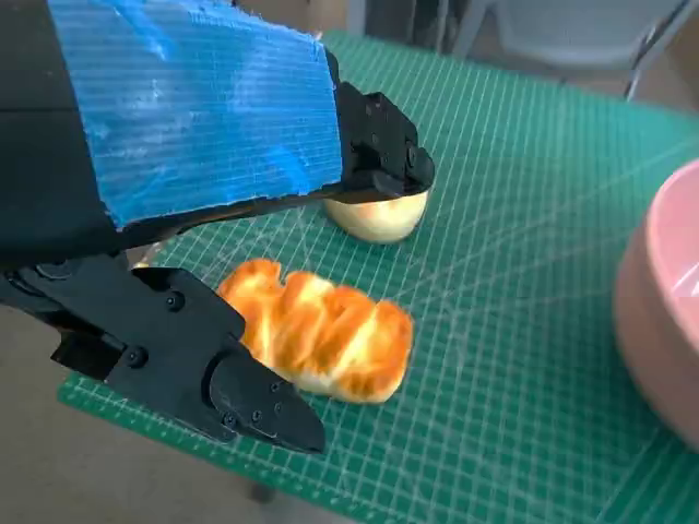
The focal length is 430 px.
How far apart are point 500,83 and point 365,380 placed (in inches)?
14.01

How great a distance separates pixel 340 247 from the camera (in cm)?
30.1

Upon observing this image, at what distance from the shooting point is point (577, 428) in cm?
23.9

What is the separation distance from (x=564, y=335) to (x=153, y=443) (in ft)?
0.82

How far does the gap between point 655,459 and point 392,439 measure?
14.5 cm

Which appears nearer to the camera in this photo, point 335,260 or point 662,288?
point 662,288

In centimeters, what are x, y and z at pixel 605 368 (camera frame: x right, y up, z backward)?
(15.8, -6.4, -26.0)

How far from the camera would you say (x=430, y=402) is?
24.3 centimetres

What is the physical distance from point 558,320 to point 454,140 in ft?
0.58

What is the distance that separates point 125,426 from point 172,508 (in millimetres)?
50

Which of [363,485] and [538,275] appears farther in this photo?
[538,275]

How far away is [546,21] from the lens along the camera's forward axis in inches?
32.15

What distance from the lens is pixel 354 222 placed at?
0.29m

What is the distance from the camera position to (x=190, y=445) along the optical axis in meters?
0.22

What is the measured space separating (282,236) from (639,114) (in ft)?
1.20

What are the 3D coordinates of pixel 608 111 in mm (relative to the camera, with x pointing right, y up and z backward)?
(250, 147, -407)

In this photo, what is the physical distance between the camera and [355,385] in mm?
200

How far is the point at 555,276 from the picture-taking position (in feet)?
0.97

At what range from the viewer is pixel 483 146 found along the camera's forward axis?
369 millimetres

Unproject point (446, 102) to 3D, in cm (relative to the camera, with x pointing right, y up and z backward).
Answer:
(9.2, 15.3, -40.3)
